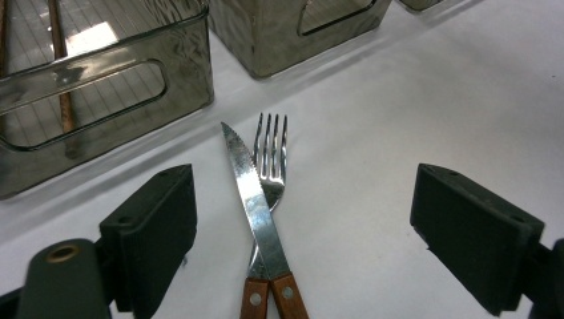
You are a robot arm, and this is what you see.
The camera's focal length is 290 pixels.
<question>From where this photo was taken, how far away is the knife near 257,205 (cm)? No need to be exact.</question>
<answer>18 centimeters</answer>
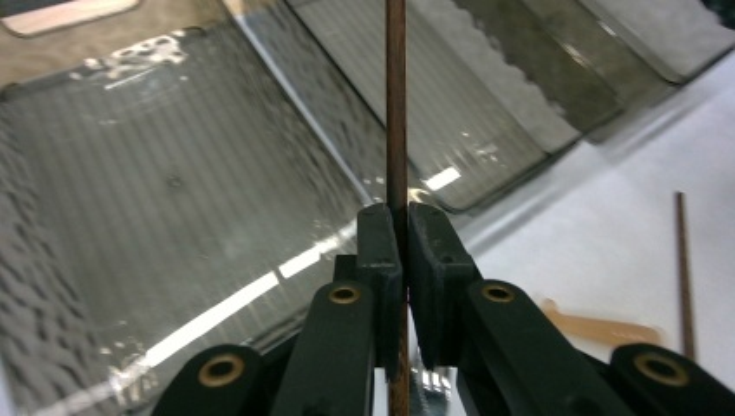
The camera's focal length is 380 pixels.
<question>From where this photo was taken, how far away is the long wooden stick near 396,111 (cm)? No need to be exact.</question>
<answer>9 centimeters</answer>
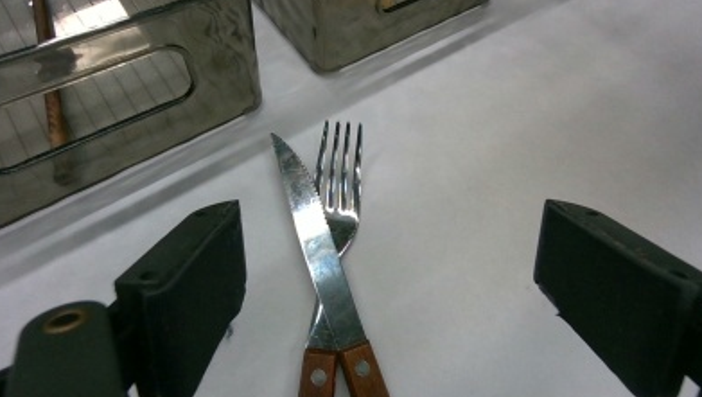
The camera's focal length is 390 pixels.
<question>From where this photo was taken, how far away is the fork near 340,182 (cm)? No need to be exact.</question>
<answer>20 centimeters</answer>
